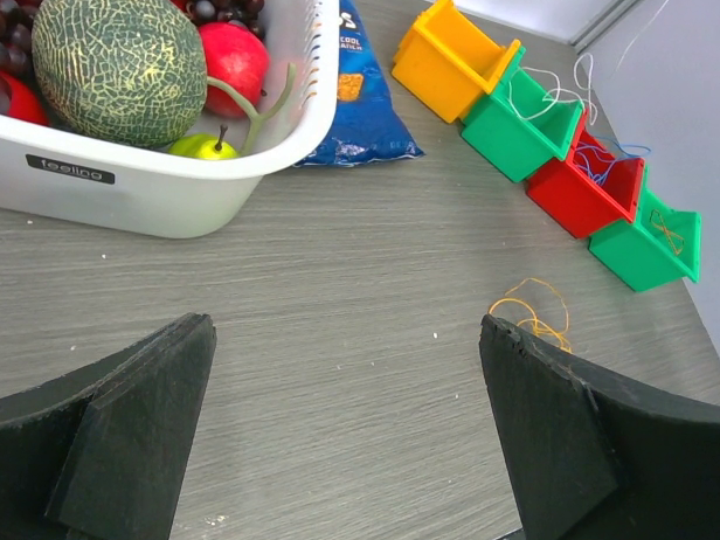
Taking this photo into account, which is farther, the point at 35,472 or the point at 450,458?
the point at 450,458

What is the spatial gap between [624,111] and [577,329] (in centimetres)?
51.0

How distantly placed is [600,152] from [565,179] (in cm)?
15.4

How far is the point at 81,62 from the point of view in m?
0.29

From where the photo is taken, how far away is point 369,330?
0.43 m

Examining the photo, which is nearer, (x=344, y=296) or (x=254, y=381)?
(x=254, y=381)

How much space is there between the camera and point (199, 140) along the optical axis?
1.105 ft

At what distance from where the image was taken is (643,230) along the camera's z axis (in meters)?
0.57

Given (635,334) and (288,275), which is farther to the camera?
(635,334)

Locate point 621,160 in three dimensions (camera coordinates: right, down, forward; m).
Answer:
(0.387, -0.162, 0.676)

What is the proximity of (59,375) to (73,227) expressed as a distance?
0.11 m

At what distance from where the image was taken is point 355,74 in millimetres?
530

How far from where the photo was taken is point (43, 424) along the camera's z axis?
0.217 feet

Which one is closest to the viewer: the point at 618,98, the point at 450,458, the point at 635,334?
the point at 450,458

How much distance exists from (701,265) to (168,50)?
83.0 centimetres

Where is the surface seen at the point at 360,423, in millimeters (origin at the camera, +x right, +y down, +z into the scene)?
(0, 131, 392)

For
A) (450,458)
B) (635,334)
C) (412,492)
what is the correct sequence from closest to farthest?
(412,492) < (450,458) < (635,334)

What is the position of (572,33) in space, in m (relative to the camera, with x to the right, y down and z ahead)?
(0.415, -0.463, 0.892)

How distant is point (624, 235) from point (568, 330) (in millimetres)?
153

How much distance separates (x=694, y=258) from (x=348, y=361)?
50.5 cm

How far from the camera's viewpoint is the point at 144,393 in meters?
0.10

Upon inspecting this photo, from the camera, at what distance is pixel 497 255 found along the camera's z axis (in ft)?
1.81

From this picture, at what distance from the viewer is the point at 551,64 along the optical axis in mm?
810
